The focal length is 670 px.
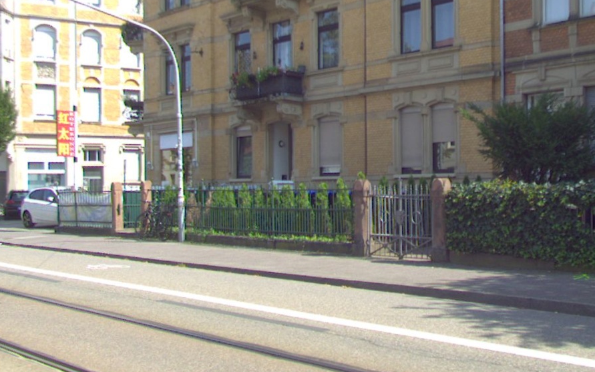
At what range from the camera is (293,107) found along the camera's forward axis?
2346 cm

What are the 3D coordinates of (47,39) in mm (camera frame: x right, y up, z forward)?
(-16494, 9492, 45958)

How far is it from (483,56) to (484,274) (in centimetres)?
917

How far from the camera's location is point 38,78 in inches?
1798

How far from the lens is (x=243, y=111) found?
976 inches

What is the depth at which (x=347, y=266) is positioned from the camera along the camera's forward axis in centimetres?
1260

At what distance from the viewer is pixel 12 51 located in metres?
45.0

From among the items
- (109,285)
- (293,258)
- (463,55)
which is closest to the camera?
(109,285)

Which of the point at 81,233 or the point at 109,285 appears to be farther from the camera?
the point at 81,233

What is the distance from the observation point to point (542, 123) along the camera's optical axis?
1322cm

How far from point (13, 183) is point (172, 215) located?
2972 cm

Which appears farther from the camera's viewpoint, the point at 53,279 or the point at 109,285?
the point at 53,279

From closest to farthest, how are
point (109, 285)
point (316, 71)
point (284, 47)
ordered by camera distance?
point (109, 285) → point (316, 71) → point (284, 47)

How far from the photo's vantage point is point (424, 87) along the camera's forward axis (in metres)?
19.7

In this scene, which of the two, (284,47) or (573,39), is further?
(284,47)

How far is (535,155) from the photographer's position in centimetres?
1365

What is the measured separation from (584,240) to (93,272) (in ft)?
28.6

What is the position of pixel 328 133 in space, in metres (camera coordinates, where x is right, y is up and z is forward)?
(1.13, 1.78, 23.17)

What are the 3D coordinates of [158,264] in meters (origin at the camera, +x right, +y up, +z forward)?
(-2.94, -1.64, 14.65)

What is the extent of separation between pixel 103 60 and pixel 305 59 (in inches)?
1084

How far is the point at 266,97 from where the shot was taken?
2383 cm

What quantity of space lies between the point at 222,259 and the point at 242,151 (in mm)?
13166

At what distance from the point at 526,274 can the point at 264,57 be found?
16.6 meters
